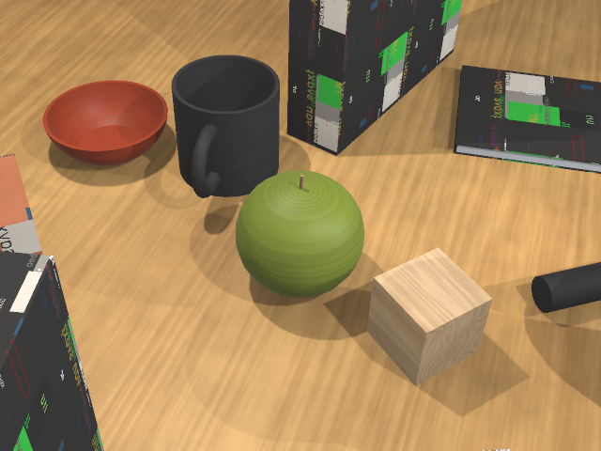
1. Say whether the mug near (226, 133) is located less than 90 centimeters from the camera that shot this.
yes
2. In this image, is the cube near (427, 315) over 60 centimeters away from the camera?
no
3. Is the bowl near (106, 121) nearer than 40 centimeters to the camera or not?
no
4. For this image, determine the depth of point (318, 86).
61.1 centimeters
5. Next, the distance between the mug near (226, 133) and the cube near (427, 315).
20.2 centimeters
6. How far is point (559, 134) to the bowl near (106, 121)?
37.5 centimeters
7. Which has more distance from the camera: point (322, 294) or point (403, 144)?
point (403, 144)
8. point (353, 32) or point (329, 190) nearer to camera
point (329, 190)
